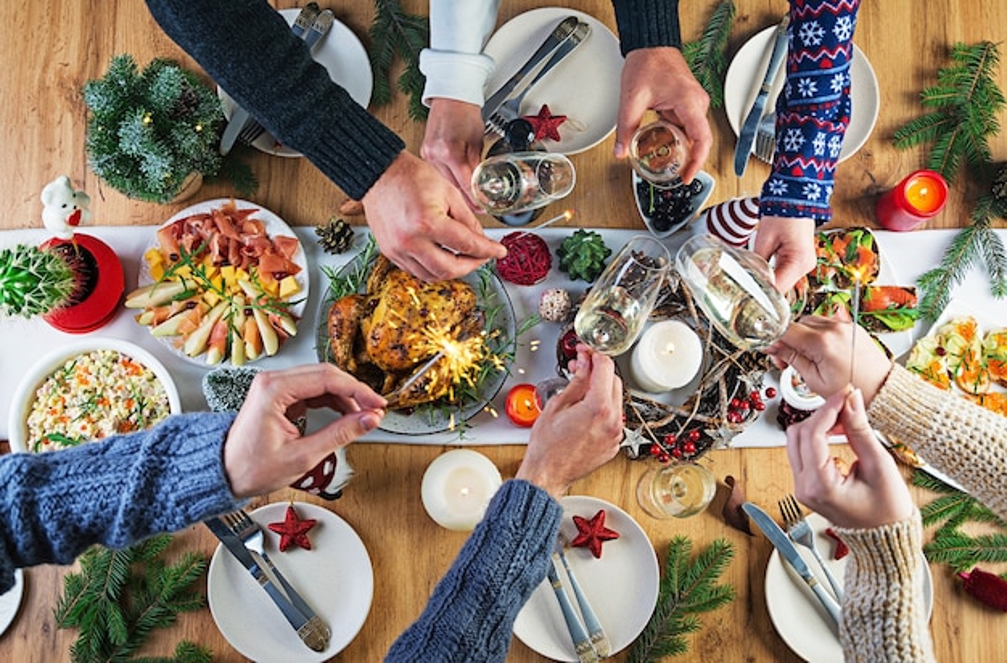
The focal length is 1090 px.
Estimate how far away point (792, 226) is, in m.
1.253
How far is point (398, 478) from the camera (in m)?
1.372
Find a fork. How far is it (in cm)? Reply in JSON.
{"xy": [258, 547], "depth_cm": 132.2}
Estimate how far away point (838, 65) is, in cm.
125.1
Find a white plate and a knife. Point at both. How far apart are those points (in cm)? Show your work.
White plate: at (271, 230), depth ≈ 136.7 cm
Knife: at (760, 100), depth ≈ 138.6 cm
Gap across the image ≈ 64.2 cm
Depth gap = 138.6 - 136.7 = 1.9 cm
Total distance = √(gap across the image² + depth gap²) = √(64.2² + 1.9²) = 64.2 cm
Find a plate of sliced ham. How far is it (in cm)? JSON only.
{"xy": [222, 284], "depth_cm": 135.2}
